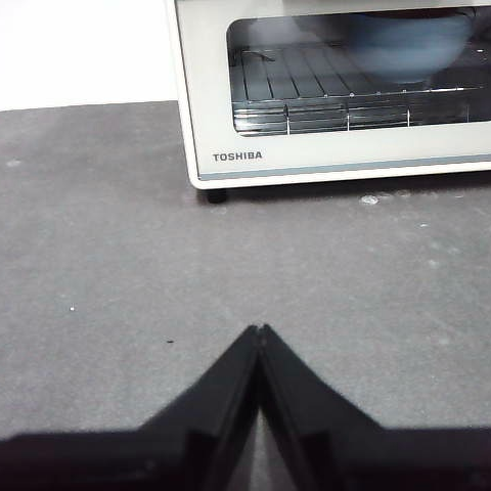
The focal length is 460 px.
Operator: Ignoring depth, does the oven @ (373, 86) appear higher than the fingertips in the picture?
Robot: Yes.
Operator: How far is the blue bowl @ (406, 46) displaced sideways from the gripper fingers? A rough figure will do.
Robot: Measured sideways from the fingers, the position of the blue bowl @ (406, 46) is 111 millimetres to the right.
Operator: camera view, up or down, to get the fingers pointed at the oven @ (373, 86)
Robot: Seen from the hand camera, aiming at the oven @ (373, 86) calls for a shift up.
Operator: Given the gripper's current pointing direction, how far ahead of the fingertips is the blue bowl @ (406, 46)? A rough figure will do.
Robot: Ignoring sideways offset, the blue bowl @ (406, 46) is ahead of the fingertips along the tool axis by 278 millimetres.
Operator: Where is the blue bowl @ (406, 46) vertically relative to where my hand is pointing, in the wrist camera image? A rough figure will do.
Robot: For the arm to point straight at the blue bowl @ (406, 46), its up/down shift in the gripper's own frame is 89 millimetres up.
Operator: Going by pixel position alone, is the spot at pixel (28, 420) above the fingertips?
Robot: No.
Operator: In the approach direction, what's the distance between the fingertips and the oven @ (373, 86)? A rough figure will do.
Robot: The fingertips would draw level with the oven @ (373, 86) after a forward move of 285 millimetres.
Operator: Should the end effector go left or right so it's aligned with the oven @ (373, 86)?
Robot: To reach the oven @ (373, 86), the hand has to go right.
